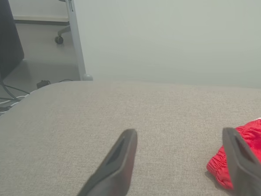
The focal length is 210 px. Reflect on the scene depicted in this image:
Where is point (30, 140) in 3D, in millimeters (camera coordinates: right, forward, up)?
(-154, 377, -69)

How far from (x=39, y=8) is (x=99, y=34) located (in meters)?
2.403

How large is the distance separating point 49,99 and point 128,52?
16.49 inches

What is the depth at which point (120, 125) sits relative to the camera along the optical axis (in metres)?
0.378

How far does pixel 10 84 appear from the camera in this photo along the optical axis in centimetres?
160.9

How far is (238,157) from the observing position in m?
0.074

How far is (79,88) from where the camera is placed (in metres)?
0.552

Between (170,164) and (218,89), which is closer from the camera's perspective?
(170,164)

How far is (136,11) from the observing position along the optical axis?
2.537 ft

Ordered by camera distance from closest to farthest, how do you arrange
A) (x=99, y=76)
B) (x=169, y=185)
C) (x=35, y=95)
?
(x=169, y=185) → (x=35, y=95) → (x=99, y=76)

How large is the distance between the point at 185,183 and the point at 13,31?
1842 mm

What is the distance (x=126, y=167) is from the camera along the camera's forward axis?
0.082 m

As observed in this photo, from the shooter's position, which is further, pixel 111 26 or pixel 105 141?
pixel 111 26

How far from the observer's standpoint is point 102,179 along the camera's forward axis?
74mm

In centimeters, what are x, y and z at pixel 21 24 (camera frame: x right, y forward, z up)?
(-129.7, 306.9, 88.2)

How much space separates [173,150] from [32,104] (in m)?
0.328

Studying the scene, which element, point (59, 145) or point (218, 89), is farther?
point (218, 89)

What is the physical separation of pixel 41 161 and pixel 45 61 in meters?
1.760

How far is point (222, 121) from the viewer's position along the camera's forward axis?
361 millimetres

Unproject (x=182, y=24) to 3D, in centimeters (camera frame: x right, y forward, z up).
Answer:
(18.0, 75.2, 25.5)

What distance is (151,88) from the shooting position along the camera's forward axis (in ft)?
1.724

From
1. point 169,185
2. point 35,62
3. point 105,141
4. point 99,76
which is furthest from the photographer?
point 35,62

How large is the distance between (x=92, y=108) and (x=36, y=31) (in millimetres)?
2646
